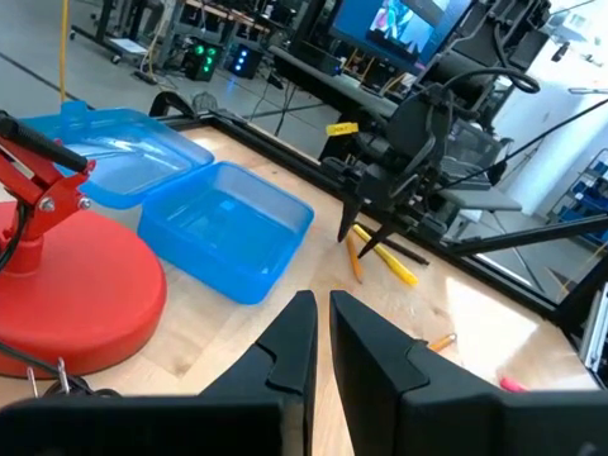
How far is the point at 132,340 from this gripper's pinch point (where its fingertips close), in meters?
0.185

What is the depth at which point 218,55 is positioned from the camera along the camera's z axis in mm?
4443

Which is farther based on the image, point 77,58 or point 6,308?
point 77,58

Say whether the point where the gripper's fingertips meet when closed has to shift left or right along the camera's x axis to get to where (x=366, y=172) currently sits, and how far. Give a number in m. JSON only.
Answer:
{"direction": "right", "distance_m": 0.068}

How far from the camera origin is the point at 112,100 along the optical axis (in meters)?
2.918

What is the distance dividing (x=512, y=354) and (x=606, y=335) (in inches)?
9.15

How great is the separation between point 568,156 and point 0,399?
5072 millimetres

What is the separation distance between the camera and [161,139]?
544mm

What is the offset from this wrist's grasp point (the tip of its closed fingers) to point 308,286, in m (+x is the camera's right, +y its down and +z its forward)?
(0.000, 0.043, 0.328)

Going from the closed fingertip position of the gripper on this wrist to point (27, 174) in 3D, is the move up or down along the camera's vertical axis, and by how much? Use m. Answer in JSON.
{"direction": "up", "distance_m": 0.048}

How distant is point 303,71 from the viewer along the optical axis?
1253mm

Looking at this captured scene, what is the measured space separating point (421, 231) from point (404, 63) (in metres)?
0.951

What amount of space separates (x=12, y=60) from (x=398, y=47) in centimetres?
274.5

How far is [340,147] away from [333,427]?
99.0 cm

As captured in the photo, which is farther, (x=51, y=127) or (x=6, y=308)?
(x=51, y=127)

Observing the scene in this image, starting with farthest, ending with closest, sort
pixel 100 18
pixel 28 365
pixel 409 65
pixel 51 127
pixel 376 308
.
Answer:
pixel 100 18 → pixel 409 65 → pixel 376 308 → pixel 51 127 → pixel 28 365

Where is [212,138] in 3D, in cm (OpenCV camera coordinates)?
(-16.2, -15.7, 71.5)

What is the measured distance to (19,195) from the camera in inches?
8.05

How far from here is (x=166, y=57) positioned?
4.137 m

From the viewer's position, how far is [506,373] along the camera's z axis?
0.492 m

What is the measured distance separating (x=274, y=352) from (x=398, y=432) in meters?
0.023

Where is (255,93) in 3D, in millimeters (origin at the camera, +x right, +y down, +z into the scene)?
(-536, -1469, 4452)

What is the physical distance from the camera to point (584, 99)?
4.369 metres

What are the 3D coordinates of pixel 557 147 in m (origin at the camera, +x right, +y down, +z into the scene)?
(2.598, -0.824, 4.330)

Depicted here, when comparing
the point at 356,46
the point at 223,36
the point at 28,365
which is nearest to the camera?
the point at 28,365

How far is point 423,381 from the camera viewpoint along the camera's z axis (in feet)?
0.200

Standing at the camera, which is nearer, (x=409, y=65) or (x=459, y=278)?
(x=459, y=278)
